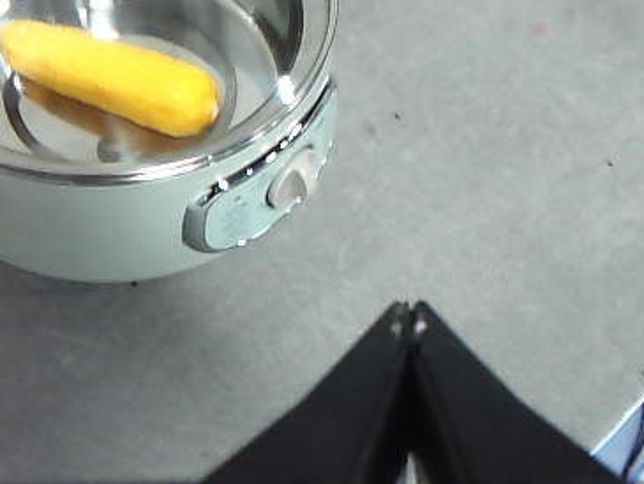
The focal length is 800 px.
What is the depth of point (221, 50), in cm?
53.8
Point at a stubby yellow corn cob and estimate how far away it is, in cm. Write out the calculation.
Position in the image: (142, 85)
Edge pixels: (0, 32), (215, 112)
Size in the image = sqrt((215 - 0)**2 + (112 - 32)**2) = 229 px
Real size ~ 13.4 cm
Depth = focal length * real size / size in the image = 800 * 13.4 / 229 = 46.8 cm
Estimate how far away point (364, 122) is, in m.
0.58
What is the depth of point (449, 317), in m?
0.51
